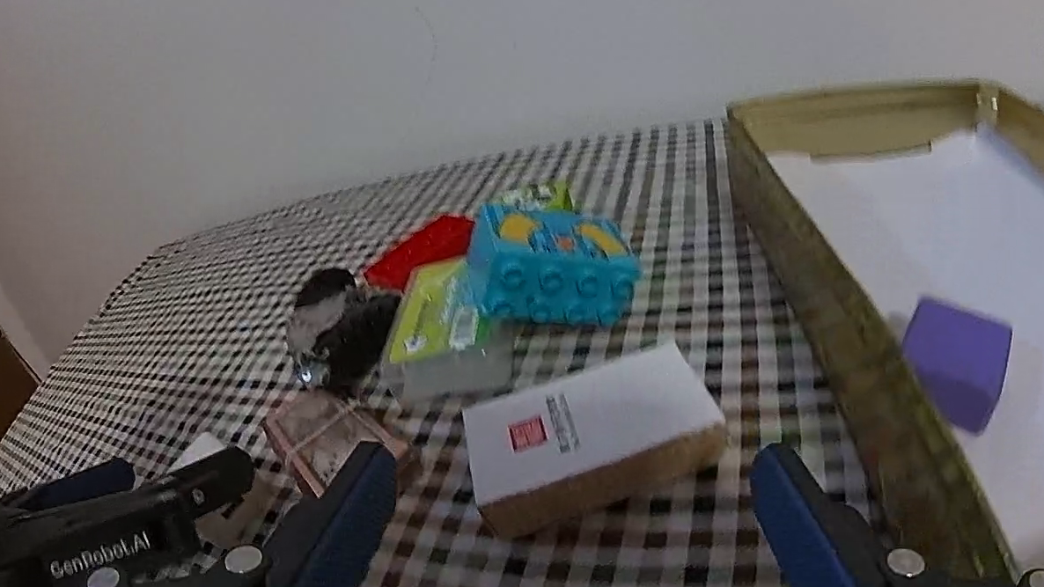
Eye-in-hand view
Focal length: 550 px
To centre the purple cube located at (959,350) in the photo, should the camera be panned right or left?
right

Turned a quarter turn counterclockwise, would the purple cube located at (959,350) sit above the blue toy brick located at (557,267) in the picture?
yes

To bring the camera into contact with one of the blue toy brick located at (557,267) or the purple cube located at (959,350), which needs less travel?
the purple cube

